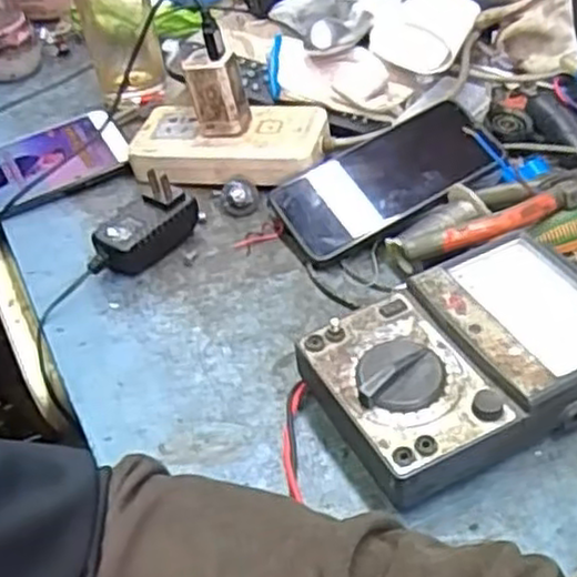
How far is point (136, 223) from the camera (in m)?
0.541
